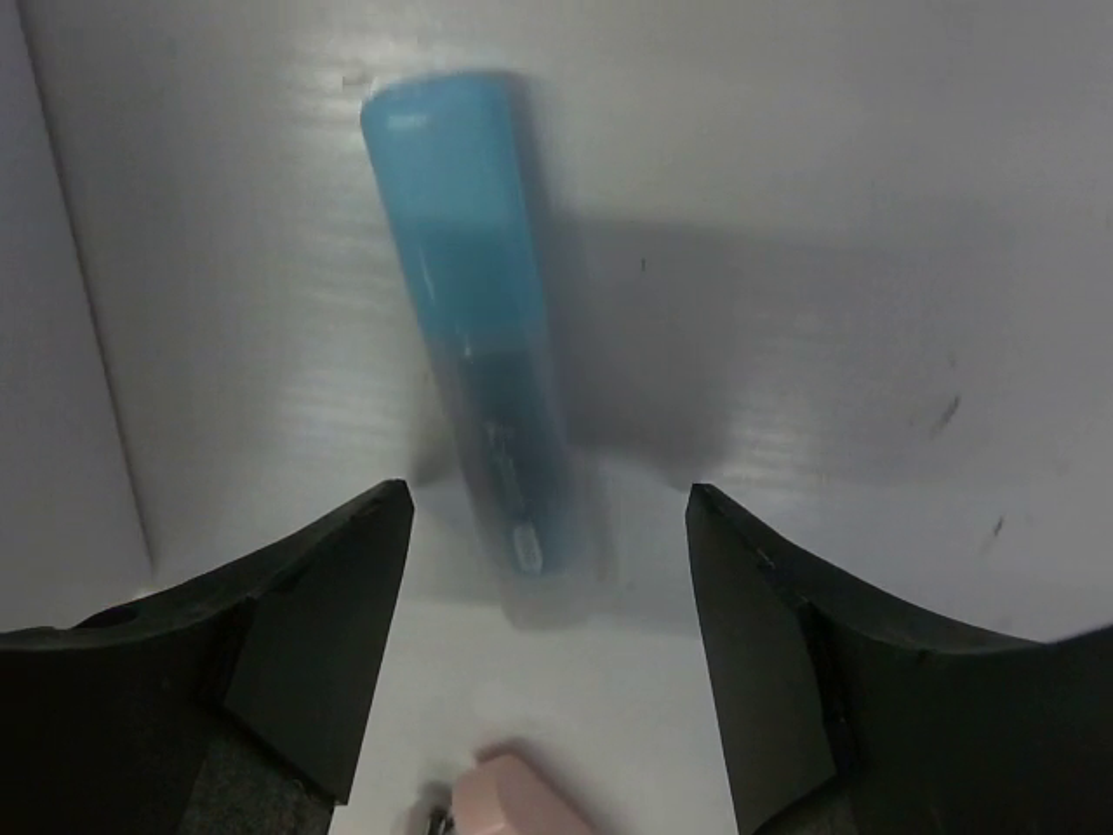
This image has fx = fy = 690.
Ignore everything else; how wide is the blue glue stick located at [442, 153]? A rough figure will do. 1 inch or so.
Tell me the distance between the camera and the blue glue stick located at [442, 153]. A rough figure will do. It's roughly 4 inches from the lens.
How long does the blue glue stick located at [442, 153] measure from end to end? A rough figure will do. around 4 inches
